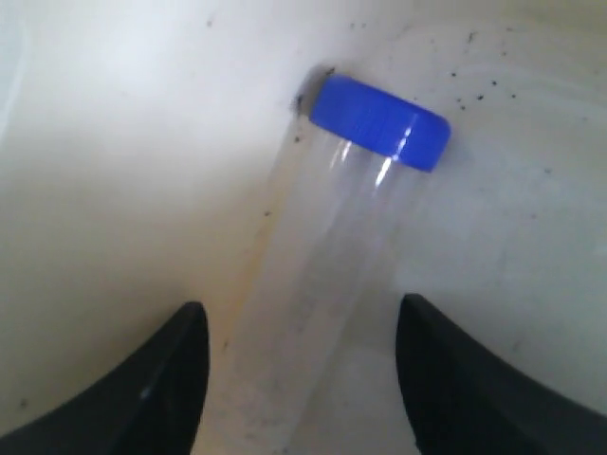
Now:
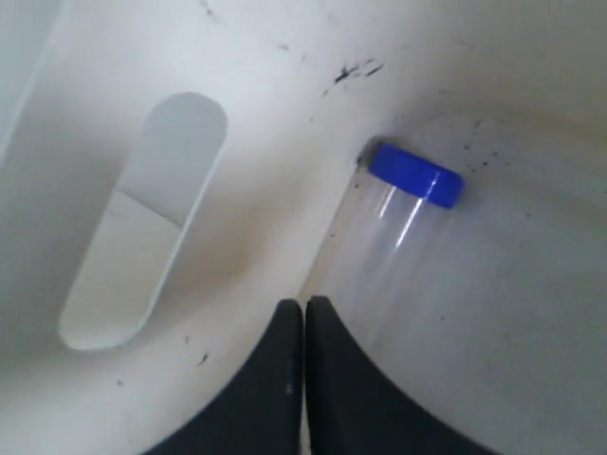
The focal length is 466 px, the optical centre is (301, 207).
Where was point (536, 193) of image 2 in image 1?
[561, 139]
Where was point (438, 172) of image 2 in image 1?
[414, 114]
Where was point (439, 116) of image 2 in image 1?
[412, 27]
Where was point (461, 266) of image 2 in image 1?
[451, 253]
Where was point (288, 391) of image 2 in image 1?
on the gripper
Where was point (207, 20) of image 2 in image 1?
out of view
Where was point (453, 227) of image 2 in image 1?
[438, 196]
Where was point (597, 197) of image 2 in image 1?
out of view
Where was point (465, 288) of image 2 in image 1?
[458, 285]
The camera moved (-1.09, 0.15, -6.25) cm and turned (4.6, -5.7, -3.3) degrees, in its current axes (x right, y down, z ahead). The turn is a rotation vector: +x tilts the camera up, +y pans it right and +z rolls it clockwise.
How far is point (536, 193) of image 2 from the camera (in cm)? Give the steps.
Match in image 1: (561, 139)
Lens distortion: small
With the camera's turn undone = (561, 139) rotated by (-4.6, 5.7, 3.3) degrees = (626, 191)
Parallax in x = 626 - 536 = 90 px
Pixels from centre = 626 - 301 = 325 px
Depth = (focal length · move right - pixels from centre · move ahead) / parallax = (466 · (-1.09) - 325 · (-6.25)) / 90 = (-507.94 - (-2031.25)) / 90 = 1523.31 / 90 = 16.9 cm
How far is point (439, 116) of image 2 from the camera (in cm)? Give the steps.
Match in image 1: (412, 27)
Lens distortion: small
With the camera's turn undone = (412, 27) rotated by (-4.6, 5.7, 3.3) degrees = (468, 72)
Parallax in y = 72 - 116 = -44 px
Pixels from centre = 72 - 207 = -135 px
Depth = (focal length · move down - pixels from centre · move ahead) / parallax = (466 · 0.15 - (-135) · (-6.25)) / (-44) = (69.9 - 843.75) / (-44) = -773.85 / (-44) = 17.6 cm
